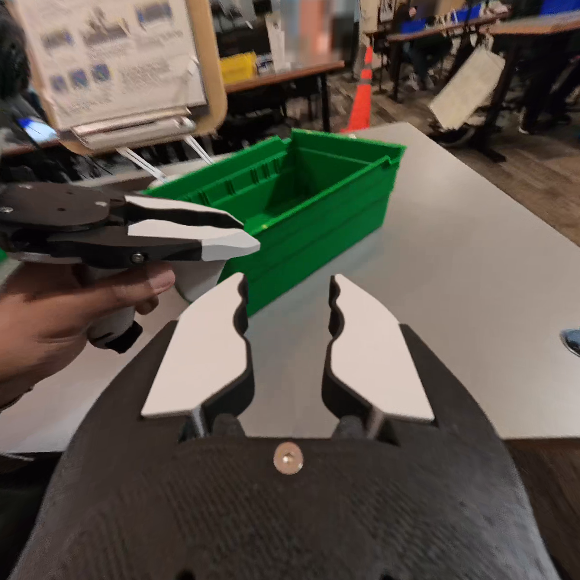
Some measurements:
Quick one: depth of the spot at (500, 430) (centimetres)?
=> 17
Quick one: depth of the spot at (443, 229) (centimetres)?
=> 33
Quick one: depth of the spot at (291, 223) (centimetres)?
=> 23
